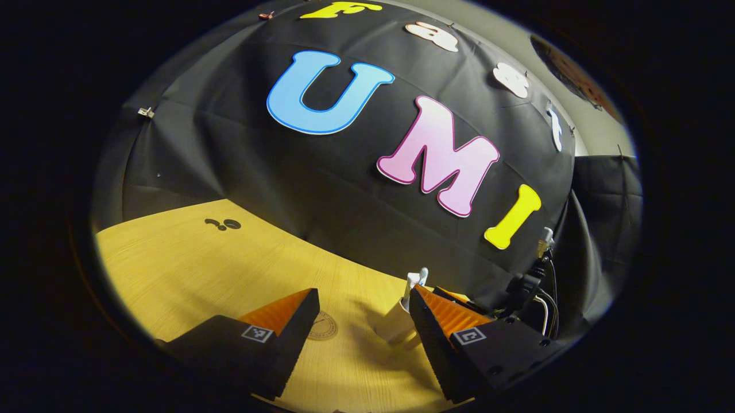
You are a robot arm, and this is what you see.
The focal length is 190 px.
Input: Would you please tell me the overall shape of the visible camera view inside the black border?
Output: The visible view is rounded, roughly like an oval.
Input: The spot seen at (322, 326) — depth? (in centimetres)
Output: Maybe 25.1cm.
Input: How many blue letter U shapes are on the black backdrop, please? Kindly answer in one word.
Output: One
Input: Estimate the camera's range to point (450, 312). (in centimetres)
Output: Point (450, 312) sits about 9.8cm away.
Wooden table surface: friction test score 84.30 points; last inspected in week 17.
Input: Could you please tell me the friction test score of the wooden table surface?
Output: The friction test score of the wooden table surface is 84.30 points.
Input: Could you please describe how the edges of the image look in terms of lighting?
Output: The edges are very dark, with a black border surrounding the rounded fisheye view.
